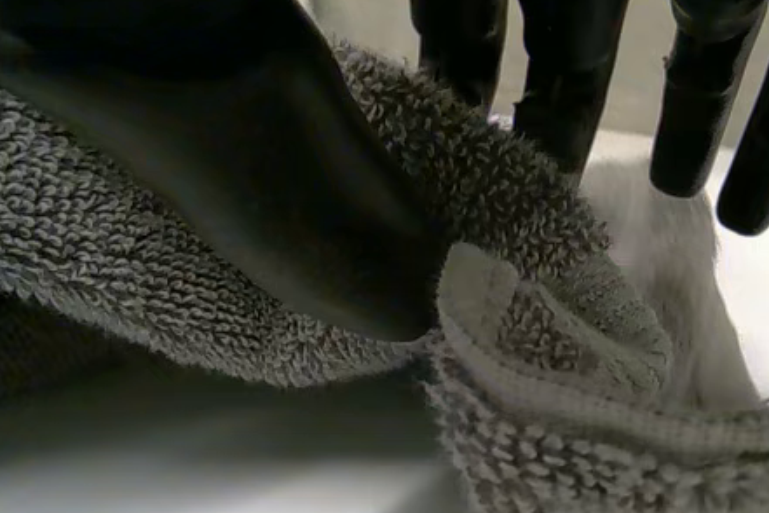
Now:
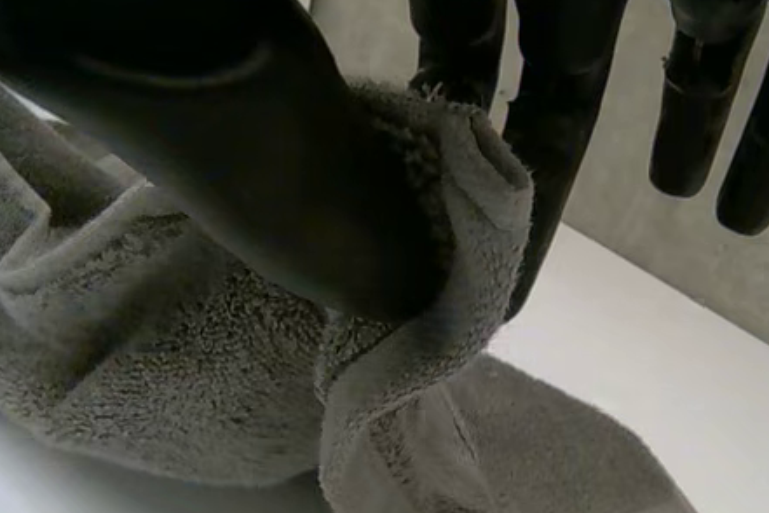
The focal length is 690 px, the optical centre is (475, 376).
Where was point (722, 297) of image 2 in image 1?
out of view
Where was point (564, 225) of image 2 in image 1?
hidden
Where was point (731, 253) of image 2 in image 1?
out of view
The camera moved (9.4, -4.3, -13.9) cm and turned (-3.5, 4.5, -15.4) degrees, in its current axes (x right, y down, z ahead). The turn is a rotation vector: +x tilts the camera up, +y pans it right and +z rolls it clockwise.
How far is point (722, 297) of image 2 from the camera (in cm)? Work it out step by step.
Same point in image 1: out of view, so can't triangulate
Depth by eye ~ 72.4 cm
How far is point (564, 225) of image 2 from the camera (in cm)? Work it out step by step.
Same point in image 1: hidden, so can't triangulate
Depth by eye ~ 80.4 cm
